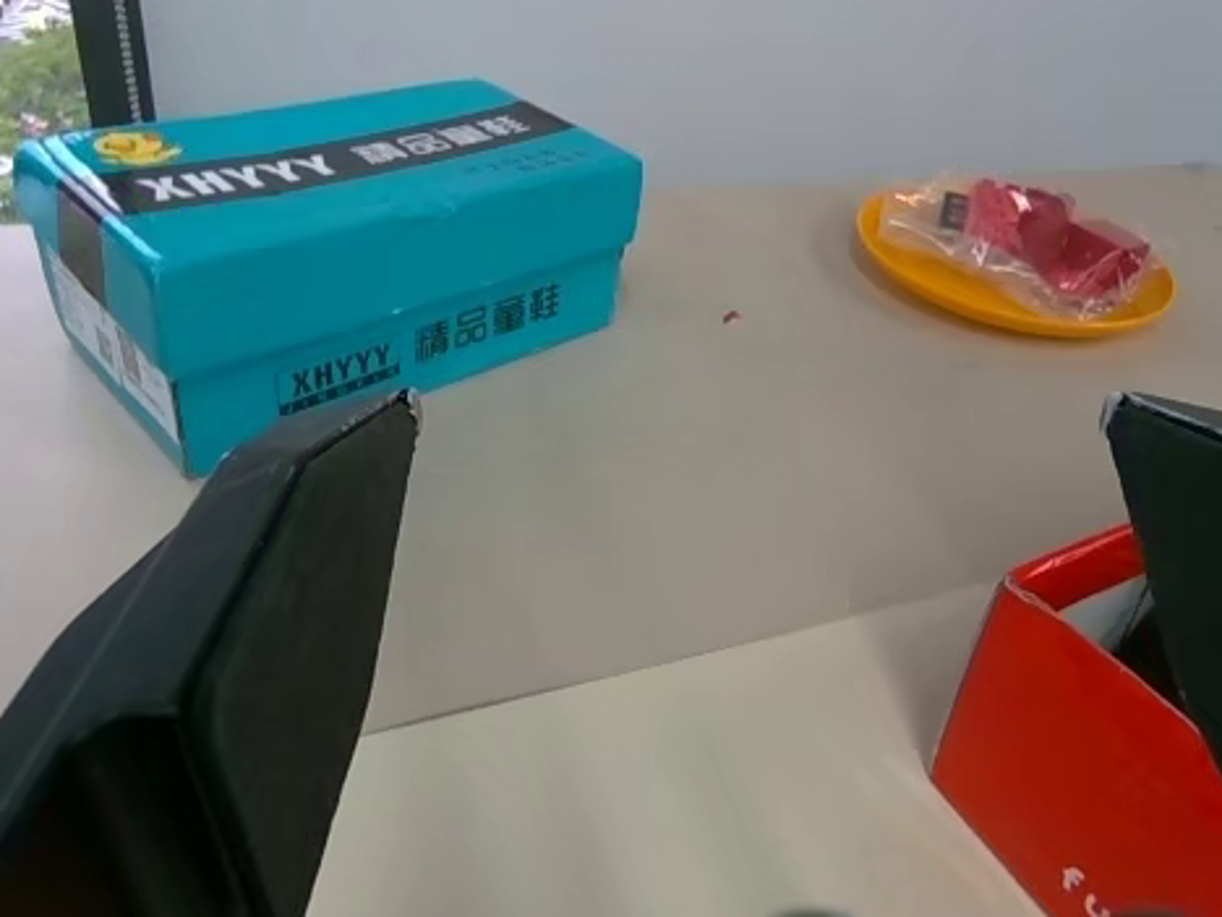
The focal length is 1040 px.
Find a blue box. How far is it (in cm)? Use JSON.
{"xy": [254, 267], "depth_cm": 36.1}
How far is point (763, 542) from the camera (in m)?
0.389
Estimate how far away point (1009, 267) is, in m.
0.567
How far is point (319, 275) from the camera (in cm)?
38.1
